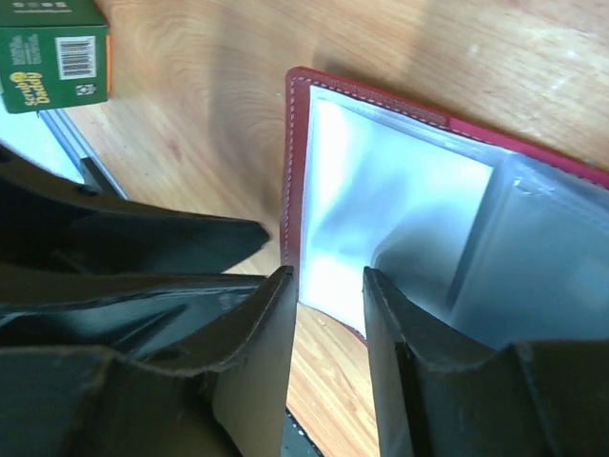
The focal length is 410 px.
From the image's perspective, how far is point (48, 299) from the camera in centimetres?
13.3

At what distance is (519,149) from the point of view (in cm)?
9.3

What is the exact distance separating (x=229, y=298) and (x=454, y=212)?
0.296ft

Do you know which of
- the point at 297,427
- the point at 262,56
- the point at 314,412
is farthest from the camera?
the point at 297,427

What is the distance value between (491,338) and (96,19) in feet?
0.99

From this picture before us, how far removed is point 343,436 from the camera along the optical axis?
0.738ft

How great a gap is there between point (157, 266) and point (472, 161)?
0.15 metres

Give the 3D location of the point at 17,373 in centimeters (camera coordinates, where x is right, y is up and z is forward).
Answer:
(-2.3, -1.2, 3.5)

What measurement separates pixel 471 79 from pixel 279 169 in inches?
3.88

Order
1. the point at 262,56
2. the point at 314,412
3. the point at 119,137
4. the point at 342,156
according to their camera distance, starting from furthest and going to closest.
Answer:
the point at 119,137
the point at 314,412
the point at 262,56
the point at 342,156

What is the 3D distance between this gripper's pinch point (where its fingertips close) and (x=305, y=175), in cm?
3.7

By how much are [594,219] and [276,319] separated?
0.07 m

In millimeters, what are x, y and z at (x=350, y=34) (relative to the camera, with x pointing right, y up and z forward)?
(15, 60, 125)

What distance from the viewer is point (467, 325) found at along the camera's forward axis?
0.387ft

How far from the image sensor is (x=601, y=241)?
7.9cm

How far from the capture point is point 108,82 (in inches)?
12.37

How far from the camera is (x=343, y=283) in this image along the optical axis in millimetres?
162

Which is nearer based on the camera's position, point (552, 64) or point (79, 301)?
point (552, 64)

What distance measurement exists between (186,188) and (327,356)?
144 mm

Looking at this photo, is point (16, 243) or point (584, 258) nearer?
point (584, 258)

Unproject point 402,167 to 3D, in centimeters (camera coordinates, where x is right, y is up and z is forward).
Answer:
(2.9, 1.8, 11.8)

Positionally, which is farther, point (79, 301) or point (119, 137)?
point (119, 137)

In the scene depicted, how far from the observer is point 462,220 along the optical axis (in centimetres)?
10.9

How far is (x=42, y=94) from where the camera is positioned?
0.966ft

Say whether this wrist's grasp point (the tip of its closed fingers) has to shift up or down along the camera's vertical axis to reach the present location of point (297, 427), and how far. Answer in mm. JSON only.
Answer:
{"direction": "down", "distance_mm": 114}

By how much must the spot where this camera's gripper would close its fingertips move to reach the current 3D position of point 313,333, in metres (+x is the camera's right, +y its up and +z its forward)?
(0.000, -0.037, 0.062)

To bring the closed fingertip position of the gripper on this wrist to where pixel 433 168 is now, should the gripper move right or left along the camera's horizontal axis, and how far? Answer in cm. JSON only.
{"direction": "right", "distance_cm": 3.1}
